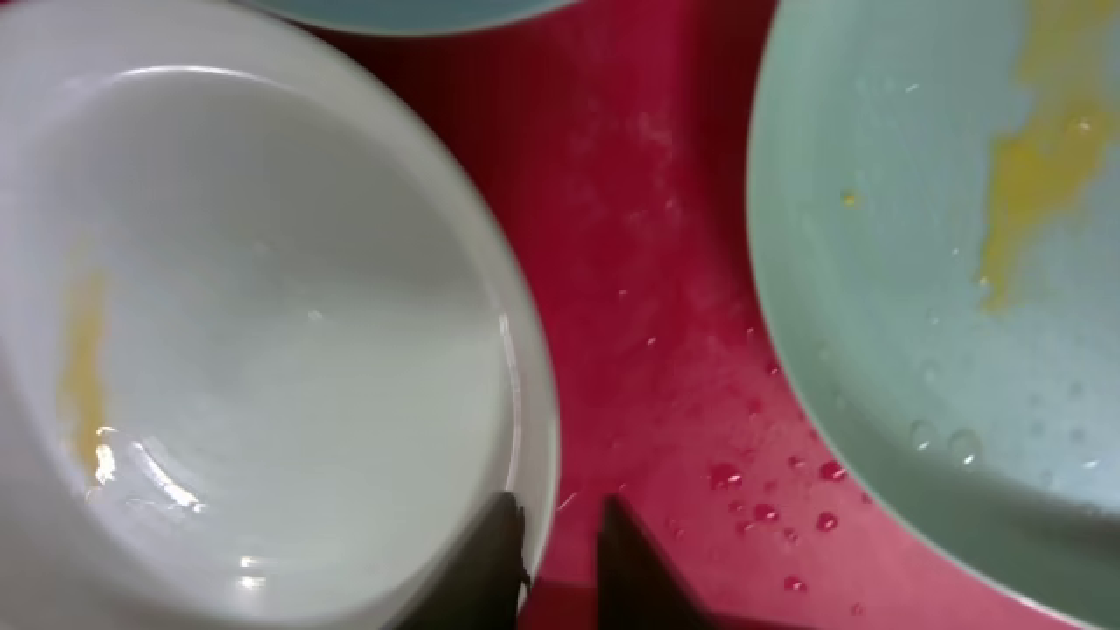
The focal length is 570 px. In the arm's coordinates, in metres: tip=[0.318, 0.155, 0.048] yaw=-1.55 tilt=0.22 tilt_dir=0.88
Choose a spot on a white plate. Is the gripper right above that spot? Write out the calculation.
White plate: at (317, 361)
Going straight down, the gripper lands at: (589, 391)
Gap right in the image ~ -0.074 m
Gap up in the image ~ 0.005 m
Image right, in the arm's axes = (cos(yaw), sin(yaw)) = (cos(-1.55), sin(-1.55)) = (0.021, -1.000)
Image up, in the arm's axes = (-sin(yaw), cos(yaw)) = (1.000, 0.021)
Move = gap right * image right + gap up * image up = -0.074 * (0.021, -1.000) + 0.005 * (1.000, 0.021) = (0.003, 0.074) m
Goal = tip + move = (0.318, 0.155) + (0.003, 0.074) = (0.321, 0.229) m
Distance to move = sqrt(0.003**2 + 0.074**2) = 0.074 m
Lined up (within 0.02 m)? 0.074 >= 0.02, so no
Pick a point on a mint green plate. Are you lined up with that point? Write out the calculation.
Mint green plate: at (963, 399)
Going straight down, the gripper lands at: (589, 391)
Gap right in the image ~ 0.082 m
Gap up in the image ~ 0.008 m
Image right, in the arm's axes = (cos(yaw), sin(yaw)) = (cos(-1.55), sin(-1.55)) = (0.021, -1.000)
Image up, in the arm's axes = (-sin(yaw), cos(yaw)) = (1.000, 0.021)
Move = gap right * image right + gap up * image up = 0.082 * (0.021, -1.000) + 0.008 * (1.000, 0.021) = (0.010, -0.082) m
Goal = tip + move = (0.318, 0.155) + (0.010, -0.082) = (0.328, 0.073) m
Distance to move = sqrt(0.010**2 + (-0.082)**2) = 0.083 m
Lined up (within 0.02 m)? 0.083 >= 0.02, so no
